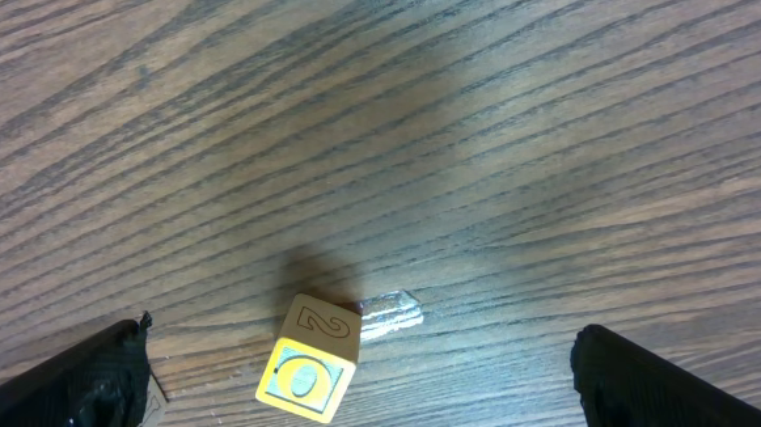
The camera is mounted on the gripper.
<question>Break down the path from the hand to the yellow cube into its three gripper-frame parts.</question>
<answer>left by 0.021 m / down by 0.047 m / forward by 0.039 m</answer>
